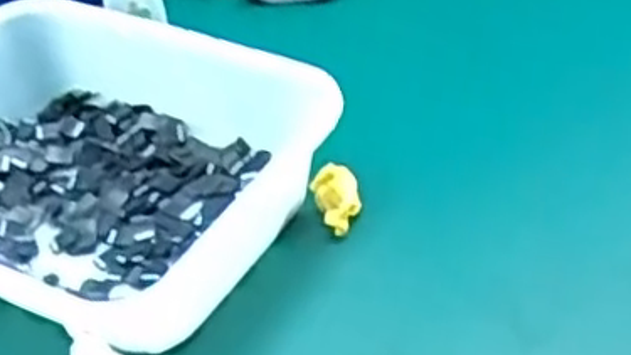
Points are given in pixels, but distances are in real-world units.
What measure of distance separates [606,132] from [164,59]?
2.230 feet

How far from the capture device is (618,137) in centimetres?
109.6

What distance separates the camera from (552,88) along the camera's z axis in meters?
1.046

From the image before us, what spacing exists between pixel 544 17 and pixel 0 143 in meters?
0.570

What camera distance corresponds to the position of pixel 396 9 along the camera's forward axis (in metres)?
0.868

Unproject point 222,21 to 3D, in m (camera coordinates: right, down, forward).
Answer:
(-0.062, -0.107, 0.693)

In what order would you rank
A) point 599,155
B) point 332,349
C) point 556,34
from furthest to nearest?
point 599,155 > point 556,34 > point 332,349

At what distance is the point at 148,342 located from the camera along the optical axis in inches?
18.29

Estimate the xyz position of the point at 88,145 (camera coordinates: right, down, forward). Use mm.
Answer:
(-129, -18, 583)

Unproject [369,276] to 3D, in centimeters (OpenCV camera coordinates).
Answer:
(2.7, 5.0, 49.8)

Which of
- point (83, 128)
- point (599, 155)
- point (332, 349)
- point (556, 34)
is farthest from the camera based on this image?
point (599, 155)

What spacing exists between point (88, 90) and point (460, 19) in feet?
1.384

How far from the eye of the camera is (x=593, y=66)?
1052mm

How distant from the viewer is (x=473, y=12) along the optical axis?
92.0 centimetres

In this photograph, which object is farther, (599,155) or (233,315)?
(599,155)

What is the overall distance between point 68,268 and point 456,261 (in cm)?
20.1

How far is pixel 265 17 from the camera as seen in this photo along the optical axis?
692 mm

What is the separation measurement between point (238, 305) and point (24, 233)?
132 millimetres

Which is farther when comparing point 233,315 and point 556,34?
point 556,34

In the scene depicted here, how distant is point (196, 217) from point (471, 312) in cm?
15.6

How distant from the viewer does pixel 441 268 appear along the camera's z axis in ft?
1.637

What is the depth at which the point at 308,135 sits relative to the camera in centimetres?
51.3

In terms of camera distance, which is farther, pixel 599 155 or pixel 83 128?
pixel 599 155
